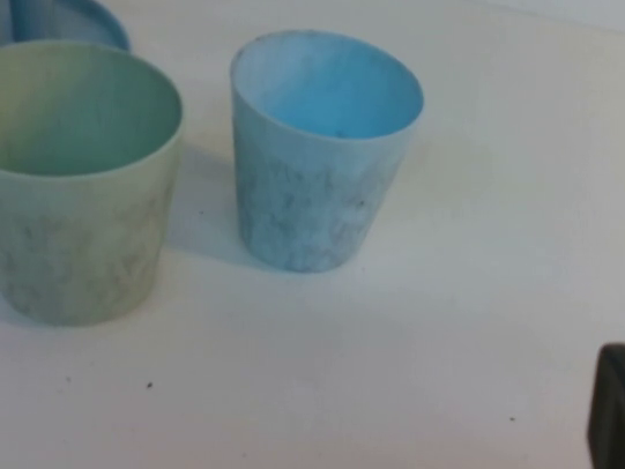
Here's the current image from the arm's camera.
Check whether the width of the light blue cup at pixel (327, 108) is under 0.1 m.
Yes
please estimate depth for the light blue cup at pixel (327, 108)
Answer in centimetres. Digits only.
32.5
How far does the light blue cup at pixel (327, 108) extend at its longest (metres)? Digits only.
0.106
